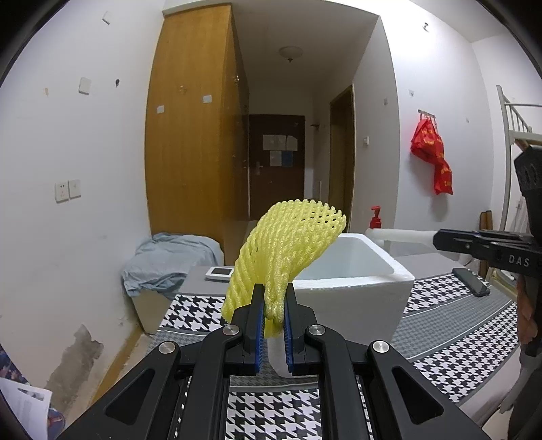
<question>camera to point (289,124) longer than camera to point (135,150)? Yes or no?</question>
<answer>yes</answer>
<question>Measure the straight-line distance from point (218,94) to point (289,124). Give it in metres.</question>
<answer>2.69</answer>
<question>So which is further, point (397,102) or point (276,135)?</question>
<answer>point (276,135)</answer>
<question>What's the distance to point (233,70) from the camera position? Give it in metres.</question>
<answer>1.46</answer>
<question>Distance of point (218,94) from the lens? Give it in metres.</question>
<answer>1.14</answer>
